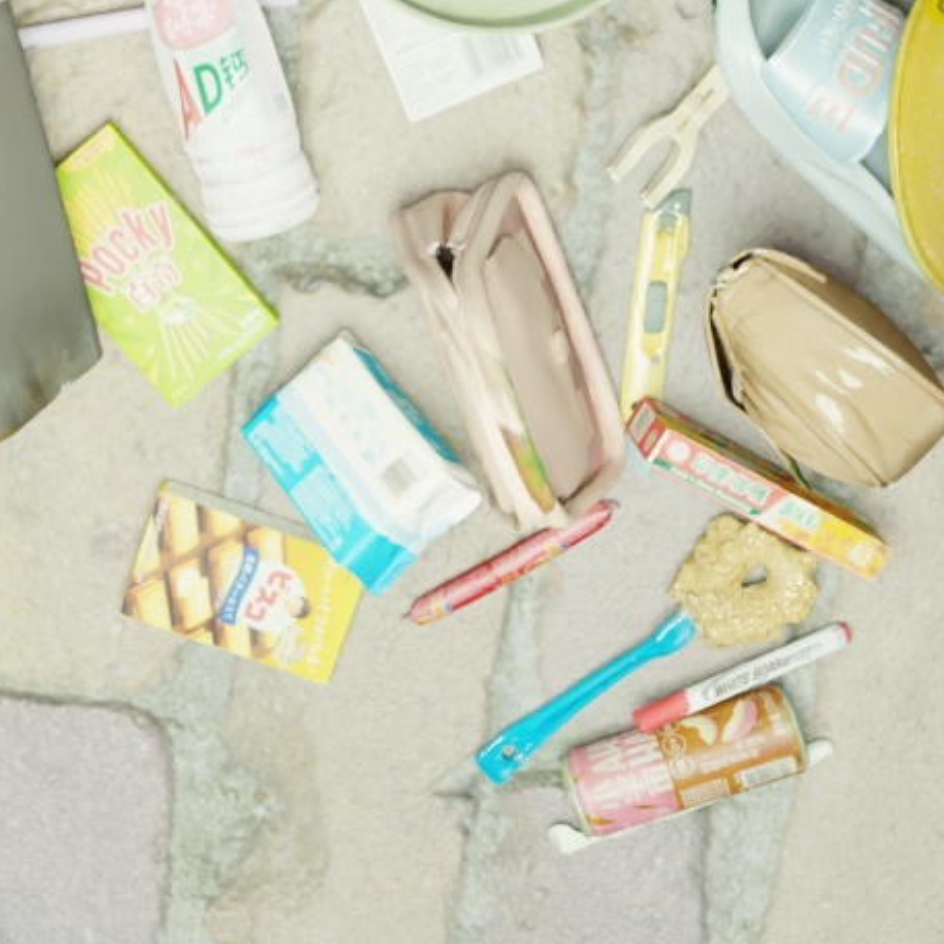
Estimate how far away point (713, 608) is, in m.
1.161
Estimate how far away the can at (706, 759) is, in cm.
118.3
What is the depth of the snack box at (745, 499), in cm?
112.1
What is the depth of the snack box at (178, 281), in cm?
113.7
